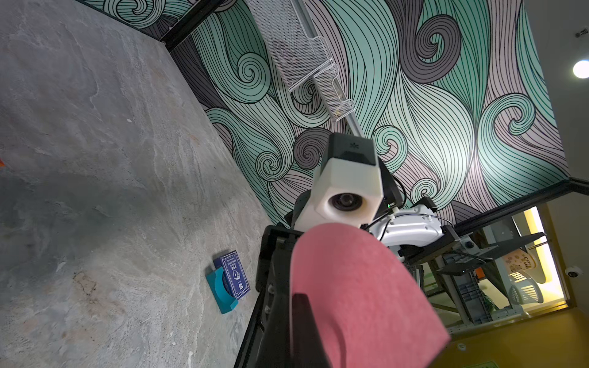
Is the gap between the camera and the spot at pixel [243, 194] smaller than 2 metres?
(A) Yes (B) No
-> (A)
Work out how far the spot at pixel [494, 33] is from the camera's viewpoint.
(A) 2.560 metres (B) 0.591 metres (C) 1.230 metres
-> (B)
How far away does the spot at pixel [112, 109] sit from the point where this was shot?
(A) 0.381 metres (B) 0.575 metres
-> (A)
